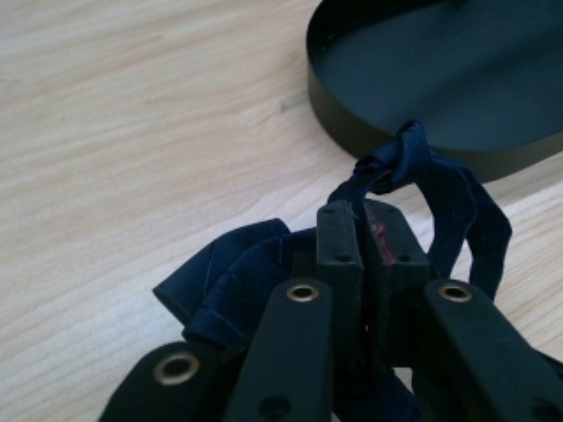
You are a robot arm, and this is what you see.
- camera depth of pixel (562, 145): 0.18 metres.
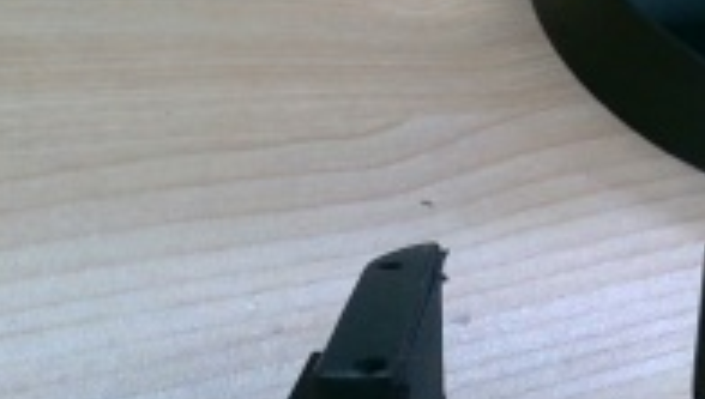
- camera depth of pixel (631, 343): 0.17 metres.
